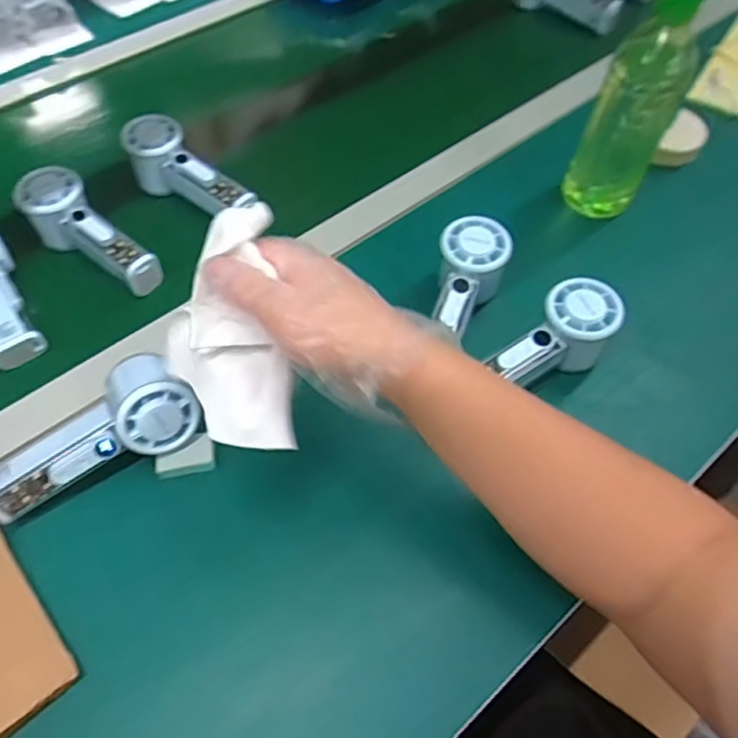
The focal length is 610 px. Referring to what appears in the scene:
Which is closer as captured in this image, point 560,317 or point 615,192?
point 560,317

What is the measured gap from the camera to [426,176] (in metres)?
0.94

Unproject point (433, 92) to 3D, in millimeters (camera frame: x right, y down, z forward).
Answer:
(103, -446, 998)

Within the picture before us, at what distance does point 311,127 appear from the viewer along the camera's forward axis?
1.12m

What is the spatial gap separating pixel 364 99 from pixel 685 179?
52.8cm

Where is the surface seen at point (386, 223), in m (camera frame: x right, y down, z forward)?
(0.028, -0.243, 1.024)

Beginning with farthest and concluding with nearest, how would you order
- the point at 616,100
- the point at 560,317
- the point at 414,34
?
the point at 414,34 → the point at 616,100 → the point at 560,317

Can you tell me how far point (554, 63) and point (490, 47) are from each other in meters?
0.12

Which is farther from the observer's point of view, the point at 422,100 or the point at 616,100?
the point at 422,100

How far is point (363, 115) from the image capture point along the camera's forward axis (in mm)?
1078

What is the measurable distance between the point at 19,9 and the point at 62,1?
55 millimetres

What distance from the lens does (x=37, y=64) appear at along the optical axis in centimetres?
77.7

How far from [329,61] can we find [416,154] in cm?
20.9

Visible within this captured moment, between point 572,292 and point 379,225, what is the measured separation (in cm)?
59.8

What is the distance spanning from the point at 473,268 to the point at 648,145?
22.6 cm

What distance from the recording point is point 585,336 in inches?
18.51

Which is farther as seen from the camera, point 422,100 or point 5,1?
point 422,100

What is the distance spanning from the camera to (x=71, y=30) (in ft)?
2.63

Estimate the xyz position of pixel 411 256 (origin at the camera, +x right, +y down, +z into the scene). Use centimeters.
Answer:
(7.0, -18.9, 103.2)

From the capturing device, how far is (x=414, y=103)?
1029 millimetres

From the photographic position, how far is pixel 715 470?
94.7 centimetres

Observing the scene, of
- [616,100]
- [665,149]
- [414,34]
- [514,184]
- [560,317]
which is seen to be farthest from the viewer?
[414,34]

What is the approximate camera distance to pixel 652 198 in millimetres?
1029
